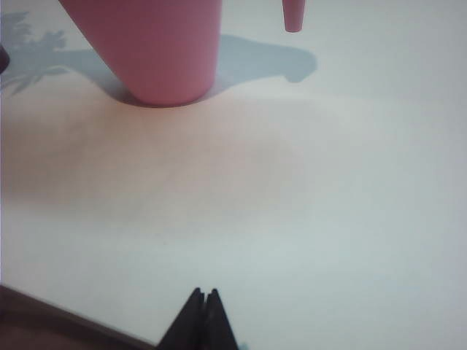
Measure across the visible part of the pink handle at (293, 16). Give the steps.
True size ≈ 1.4 cm
Opposite edges: (284, 16), (303, 16)
Size in pixels = 303 - 284 = 19 px
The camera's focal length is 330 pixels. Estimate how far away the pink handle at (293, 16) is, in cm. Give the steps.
Depth = focal length × true size / size in pixels = 330 × 1.4 / 19 = 24.3 cm
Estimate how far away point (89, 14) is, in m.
0.208
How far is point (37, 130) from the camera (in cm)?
30.5
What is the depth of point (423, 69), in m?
0.286
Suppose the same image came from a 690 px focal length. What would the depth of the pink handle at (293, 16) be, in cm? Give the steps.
Depth = focal length × true size / size in pixels = 690 × 1.4 / 19 = 50.8 cm
